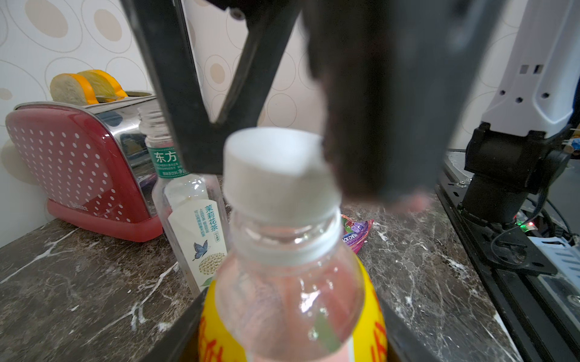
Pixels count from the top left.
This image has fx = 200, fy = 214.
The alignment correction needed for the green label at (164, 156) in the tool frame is 10.6 cm to the left and 2.7 cm up.
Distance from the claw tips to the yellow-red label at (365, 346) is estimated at 4.0 cm.
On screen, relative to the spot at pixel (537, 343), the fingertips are higher.
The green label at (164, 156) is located 14.9 cm from the end effector's fingertips.
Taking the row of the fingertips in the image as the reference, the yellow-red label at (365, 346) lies below it.
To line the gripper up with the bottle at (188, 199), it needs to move 9.2 cm to the left.
